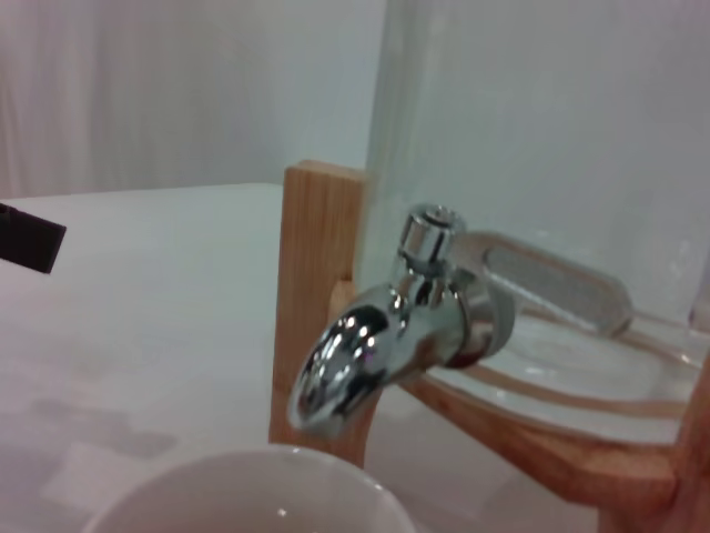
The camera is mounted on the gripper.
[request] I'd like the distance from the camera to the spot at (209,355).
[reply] 0.420 m
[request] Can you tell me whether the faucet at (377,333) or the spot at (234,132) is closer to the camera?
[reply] The faucet at (377,333)
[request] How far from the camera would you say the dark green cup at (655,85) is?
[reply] No dark green cup in view
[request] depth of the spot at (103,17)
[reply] 0.778 m
